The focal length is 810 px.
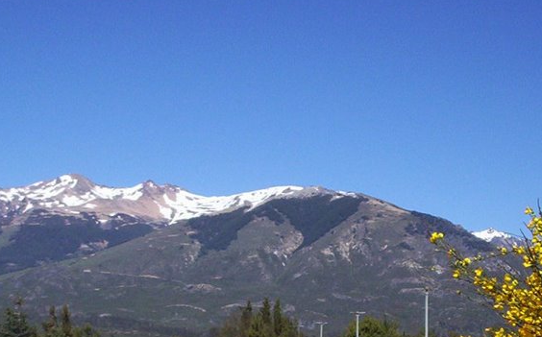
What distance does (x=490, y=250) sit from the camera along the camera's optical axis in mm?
5894

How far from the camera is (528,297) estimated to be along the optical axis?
17.4 ft

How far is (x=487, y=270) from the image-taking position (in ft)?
20.0

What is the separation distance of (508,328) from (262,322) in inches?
2481

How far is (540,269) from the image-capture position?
17.9 ft

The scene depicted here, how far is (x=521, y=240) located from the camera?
6090 mm

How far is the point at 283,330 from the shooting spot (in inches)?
2650

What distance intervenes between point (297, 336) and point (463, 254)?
67452mm

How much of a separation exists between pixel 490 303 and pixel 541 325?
567mm

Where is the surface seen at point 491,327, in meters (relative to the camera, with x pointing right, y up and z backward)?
(1.83, -1.32, -6.69)

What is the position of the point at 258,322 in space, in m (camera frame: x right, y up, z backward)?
(-1.00, -12.82, -67.07)

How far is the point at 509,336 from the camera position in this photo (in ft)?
19.5

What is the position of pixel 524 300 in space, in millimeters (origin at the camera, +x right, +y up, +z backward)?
(1669, -869, -5342)

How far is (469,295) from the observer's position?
19.6 feet

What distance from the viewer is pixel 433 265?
6.55 meters
